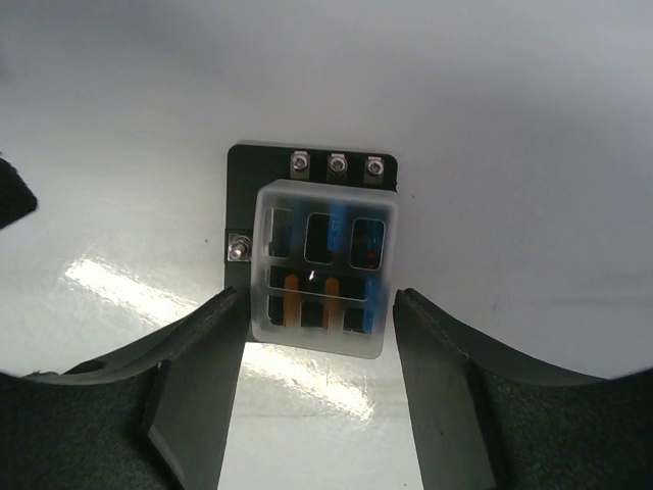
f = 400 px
Query: If I'm looking through this camera, how far away is the spot at pixel x=331, y=341, in inches?
Result: Roughly 6.1 in
Query: What is the depth value of the spot at pixel x=452, y=177, in inches?
Result: Roughly 6.9 in
Query: The spot at pixel x=475, y=192 is how far from the camera, in inches?
Result: Roughly 6.9 in
Query: Where along the depth axis is the spot at pixel x=76, y=152, counting from the camera, in inches?
Result: Roughly 6.7 in
Query: Depth of the spot at pixel x=259, y=301 from the viewer, in inches?
Result: Roughly 6.1 in
Query: What's the distance from my viewpoint to the spot at pixel x=29, y=117, in inches?
Result: Roughly 6.6 in
Query: what is distance of the spot at pixel x=329, y=325 to the camera
I need it in inches.
Result: Roughly 6.1 in
